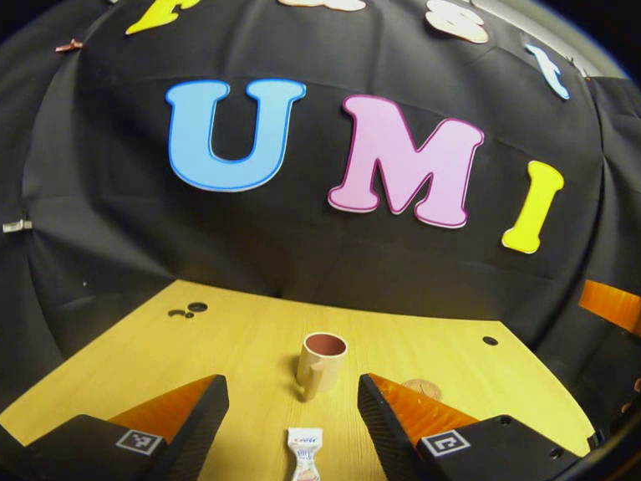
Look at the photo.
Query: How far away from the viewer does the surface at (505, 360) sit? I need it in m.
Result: 0.545 meters.
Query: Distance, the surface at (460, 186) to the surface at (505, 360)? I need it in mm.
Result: 550 millimeters.
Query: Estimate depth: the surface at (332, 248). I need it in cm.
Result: 68.5 centimeters.
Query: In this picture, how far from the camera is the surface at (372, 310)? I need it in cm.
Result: 75.6 centimeters.
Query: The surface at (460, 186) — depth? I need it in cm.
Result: 61.7 centimeters.
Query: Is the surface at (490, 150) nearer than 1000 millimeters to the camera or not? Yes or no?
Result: Yes.
